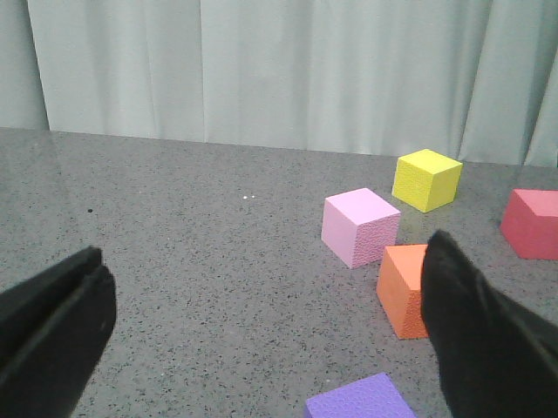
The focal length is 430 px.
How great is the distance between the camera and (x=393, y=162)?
2.378 feet

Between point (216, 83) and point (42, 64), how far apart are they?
0.989 ft

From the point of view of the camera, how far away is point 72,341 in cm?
7.8

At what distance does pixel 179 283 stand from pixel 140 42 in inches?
17.43

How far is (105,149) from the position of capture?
2.396 feet

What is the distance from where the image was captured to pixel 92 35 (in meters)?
0.707

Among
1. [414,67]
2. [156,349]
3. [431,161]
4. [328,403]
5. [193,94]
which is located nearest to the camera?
[328,403]

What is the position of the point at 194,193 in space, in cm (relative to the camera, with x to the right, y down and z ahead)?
(-12.1, 0.6, 60.9)

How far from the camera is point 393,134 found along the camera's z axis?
73.2 centimetres

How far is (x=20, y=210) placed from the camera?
1.830 ft

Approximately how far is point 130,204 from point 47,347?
535mm

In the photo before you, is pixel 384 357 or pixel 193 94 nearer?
pixel 384 357

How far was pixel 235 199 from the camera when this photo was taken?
59.9 centimetres

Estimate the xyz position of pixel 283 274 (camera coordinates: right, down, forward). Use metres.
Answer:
(0.004, 0.092, 0.462)

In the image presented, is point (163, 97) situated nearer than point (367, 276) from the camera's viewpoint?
No

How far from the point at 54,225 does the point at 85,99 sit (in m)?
0.313

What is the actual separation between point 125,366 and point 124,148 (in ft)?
1.507

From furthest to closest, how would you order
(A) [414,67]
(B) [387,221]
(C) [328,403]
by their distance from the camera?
(A) [414,67]
(B) [387,221]
(C) [328,403]

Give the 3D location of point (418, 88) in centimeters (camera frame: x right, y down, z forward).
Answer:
(22.3, -16.2, 68.8)

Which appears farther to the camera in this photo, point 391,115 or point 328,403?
point 391,115

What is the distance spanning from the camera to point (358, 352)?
0.376 m

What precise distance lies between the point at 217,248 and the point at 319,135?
33.0cm

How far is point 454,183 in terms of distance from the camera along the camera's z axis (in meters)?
0.593
